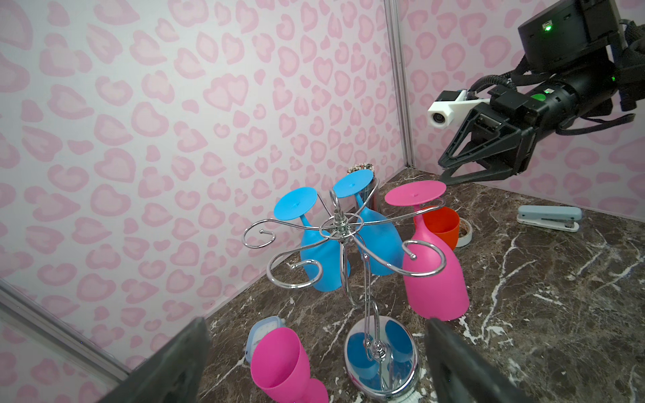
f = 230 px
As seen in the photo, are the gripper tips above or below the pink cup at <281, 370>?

above

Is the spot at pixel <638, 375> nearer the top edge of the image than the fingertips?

no

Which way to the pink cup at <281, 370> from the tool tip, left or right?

left

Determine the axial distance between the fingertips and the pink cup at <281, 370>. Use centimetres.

16.3 cm

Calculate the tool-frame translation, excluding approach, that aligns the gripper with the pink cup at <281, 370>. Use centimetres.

left by 5.3 cm / down by 32.6 cm

